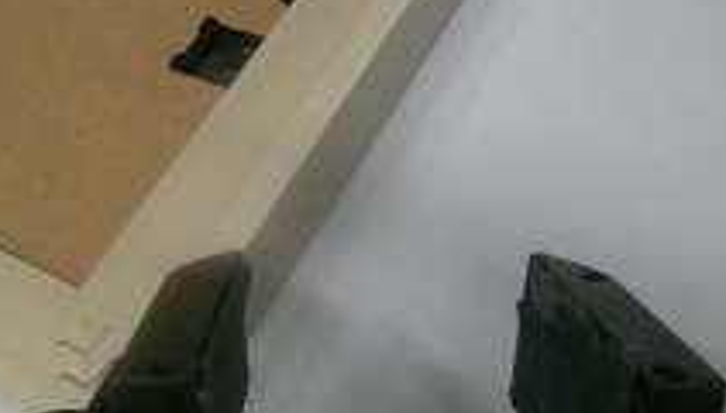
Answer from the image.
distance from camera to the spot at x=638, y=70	6.1 inches
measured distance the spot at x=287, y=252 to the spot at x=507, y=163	1.8 inches
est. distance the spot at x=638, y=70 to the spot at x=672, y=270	1.8 inches
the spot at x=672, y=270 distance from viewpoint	5.1 inches
